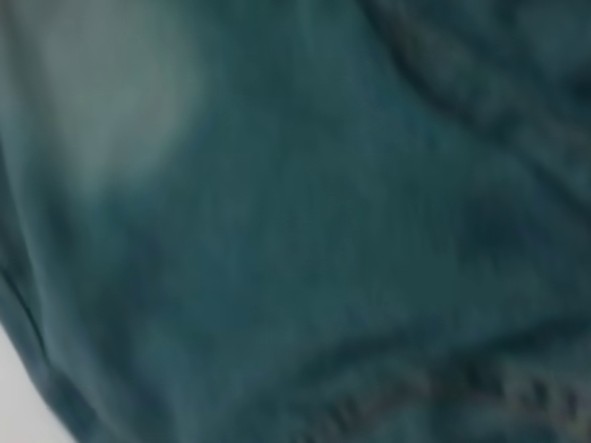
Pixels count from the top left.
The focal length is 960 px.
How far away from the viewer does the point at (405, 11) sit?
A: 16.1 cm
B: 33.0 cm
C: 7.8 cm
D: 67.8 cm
B
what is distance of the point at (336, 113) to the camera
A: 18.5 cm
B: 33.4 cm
B
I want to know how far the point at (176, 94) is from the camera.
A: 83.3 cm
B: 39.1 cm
B
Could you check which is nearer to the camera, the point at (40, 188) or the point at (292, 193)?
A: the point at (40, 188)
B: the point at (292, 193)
B
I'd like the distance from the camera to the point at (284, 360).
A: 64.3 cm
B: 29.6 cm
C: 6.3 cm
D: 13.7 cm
B
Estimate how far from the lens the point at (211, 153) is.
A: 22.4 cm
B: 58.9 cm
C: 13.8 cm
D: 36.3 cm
D
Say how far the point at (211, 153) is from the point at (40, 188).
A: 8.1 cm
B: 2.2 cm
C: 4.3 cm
A
